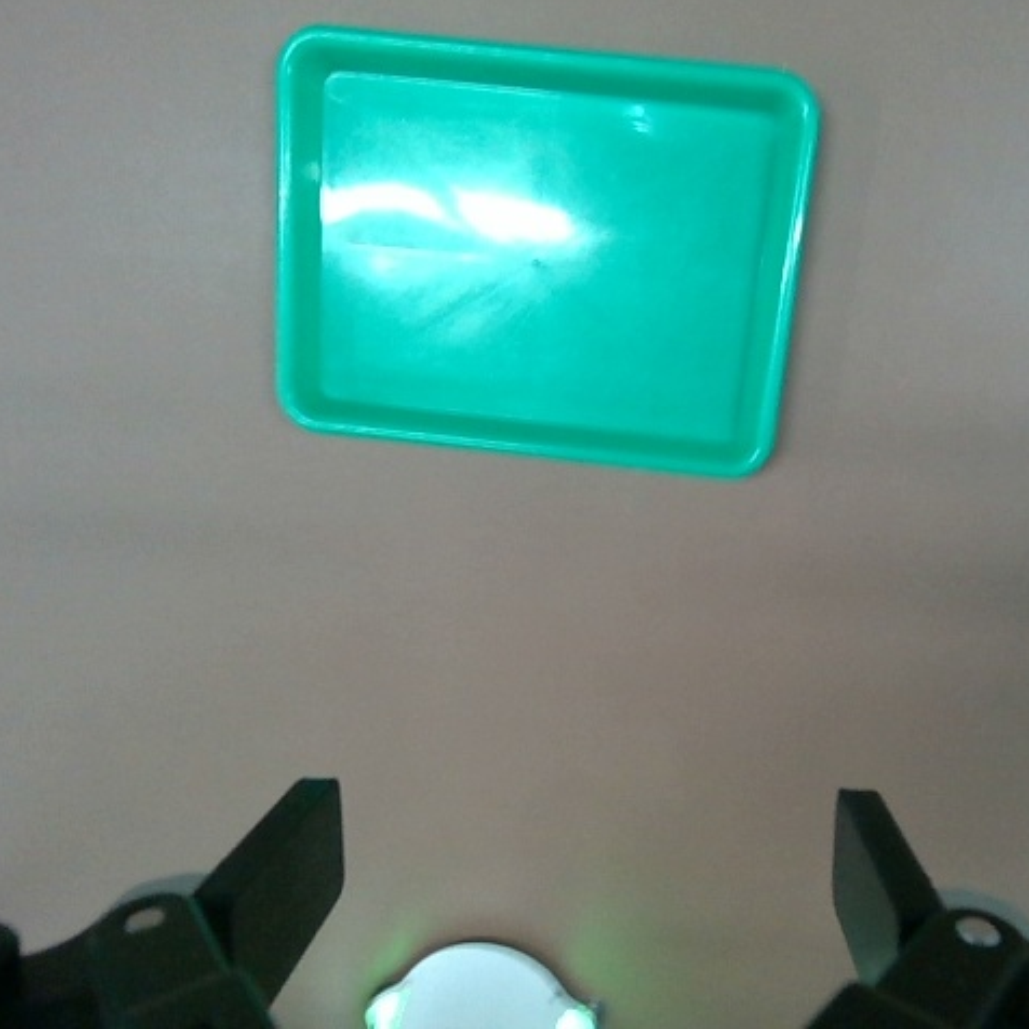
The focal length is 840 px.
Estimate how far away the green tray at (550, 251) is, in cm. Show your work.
Actual size ≈ 33.9 cm
Opposite edges: (278, 230), (799, 277)
Apparent size = √((799 - 278)² + (277 - 230)²) = 523 px
Depth = focal length × actual size / apparent size = 840 × 33.9 / 523 = 54.4 cm
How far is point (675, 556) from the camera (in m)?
0.606
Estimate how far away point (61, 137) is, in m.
0.553
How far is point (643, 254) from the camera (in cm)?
55.4
